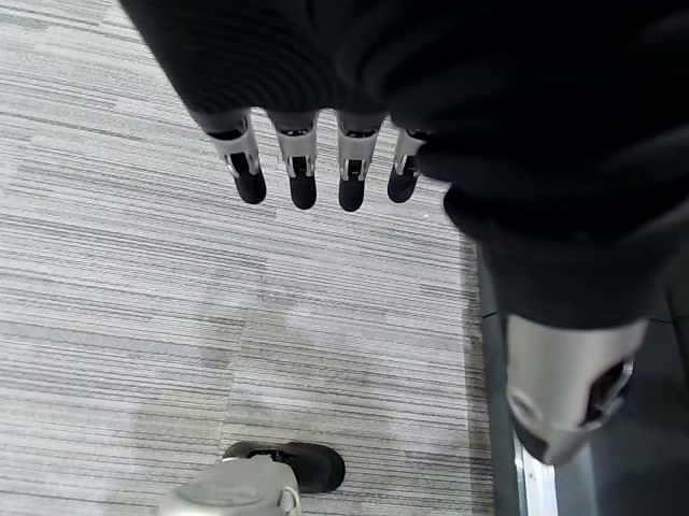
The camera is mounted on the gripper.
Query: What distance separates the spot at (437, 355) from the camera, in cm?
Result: 65.6 centimeters
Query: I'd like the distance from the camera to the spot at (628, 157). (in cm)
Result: 4.1 centimeters
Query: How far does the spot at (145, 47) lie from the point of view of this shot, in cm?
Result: 77.3 centimeters
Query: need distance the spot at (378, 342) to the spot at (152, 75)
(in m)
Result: 0.759 meters
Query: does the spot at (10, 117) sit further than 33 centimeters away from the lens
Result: Yes
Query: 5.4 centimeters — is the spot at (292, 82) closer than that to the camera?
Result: No
